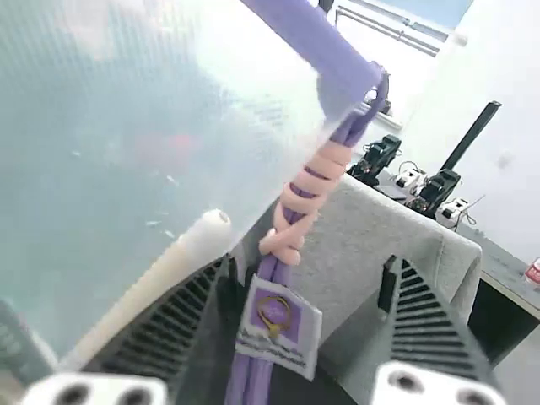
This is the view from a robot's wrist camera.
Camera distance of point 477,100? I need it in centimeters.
Around 221.9 cm.

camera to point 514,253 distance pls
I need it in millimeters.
I'd say 1891 mm.

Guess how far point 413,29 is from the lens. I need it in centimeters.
About 259.7 cm.

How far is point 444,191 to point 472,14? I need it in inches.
That's roughly 60.2 in.

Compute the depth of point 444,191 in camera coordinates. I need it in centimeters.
That's 136.7 cm.

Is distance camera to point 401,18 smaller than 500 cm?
yes

